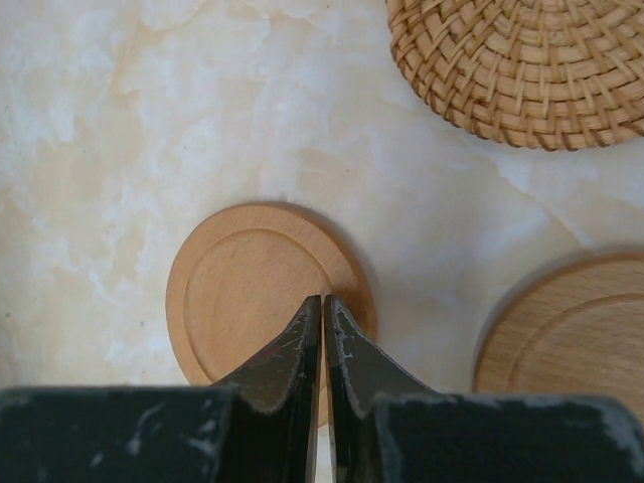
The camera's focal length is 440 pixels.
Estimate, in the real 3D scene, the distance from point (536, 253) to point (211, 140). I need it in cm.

12.7

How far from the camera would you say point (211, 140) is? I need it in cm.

17.7

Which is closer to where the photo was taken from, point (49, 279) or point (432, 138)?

point (432, 138)

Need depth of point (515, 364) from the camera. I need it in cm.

13.1

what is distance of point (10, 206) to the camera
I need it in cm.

23.2

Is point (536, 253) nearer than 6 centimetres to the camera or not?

no

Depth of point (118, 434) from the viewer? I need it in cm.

3.2

